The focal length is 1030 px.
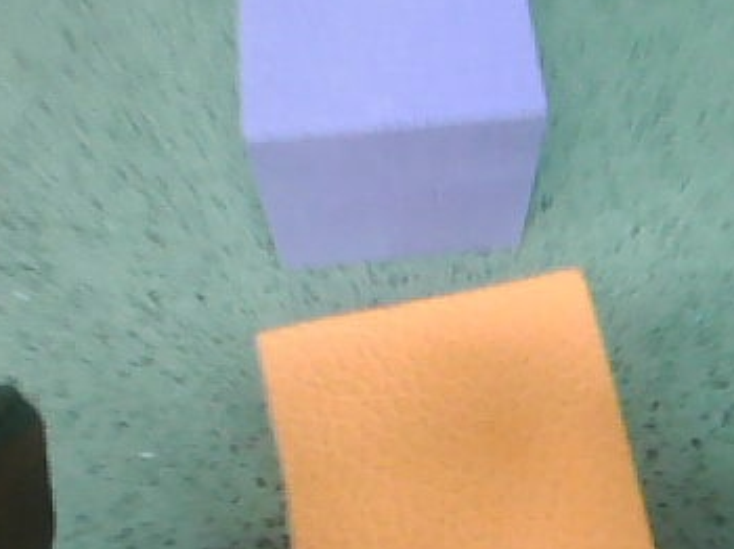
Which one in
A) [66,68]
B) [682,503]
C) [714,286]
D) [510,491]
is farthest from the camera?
[66,68]

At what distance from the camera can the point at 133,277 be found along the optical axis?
0.25 meters

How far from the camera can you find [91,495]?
23.2 centimetres

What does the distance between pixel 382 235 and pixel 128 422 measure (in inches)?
2.80

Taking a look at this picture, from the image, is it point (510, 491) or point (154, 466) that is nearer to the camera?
point (510, 491)

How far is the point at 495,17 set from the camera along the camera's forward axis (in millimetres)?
206

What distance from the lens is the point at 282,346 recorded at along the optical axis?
180 mm

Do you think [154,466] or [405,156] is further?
[154,466]

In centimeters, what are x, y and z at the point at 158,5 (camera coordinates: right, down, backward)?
(-5.9, -7.6, -28.9)

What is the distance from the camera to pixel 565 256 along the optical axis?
251 mm

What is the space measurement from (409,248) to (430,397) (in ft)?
0.24

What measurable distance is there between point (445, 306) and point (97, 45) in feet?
0.50

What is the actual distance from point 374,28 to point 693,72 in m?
0.11

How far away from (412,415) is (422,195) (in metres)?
0.06

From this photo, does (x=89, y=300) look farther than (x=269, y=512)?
Yes

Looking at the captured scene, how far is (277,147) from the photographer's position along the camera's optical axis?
0.20 meters

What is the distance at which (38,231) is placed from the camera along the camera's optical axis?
0.26 meters

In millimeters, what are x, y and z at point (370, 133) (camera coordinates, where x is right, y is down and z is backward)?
(1, -28, -199)

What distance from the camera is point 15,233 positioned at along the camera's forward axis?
0.26 metres

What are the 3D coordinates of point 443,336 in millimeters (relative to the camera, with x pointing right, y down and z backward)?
(13, 11, -179)

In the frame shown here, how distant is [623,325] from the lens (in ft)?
0.80

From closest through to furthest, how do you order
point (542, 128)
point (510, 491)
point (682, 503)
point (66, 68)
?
point (510, 491) → point (542, 128) → point (682, 503) → point (66, 68)
